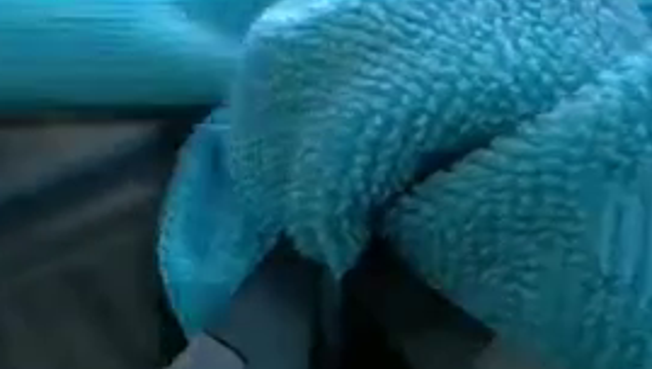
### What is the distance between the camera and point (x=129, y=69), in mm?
146

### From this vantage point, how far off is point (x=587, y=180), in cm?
8.7

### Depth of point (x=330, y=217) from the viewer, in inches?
3.6

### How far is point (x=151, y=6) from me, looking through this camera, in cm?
14.9

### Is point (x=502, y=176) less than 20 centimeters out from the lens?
yes

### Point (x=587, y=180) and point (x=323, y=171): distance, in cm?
2.9

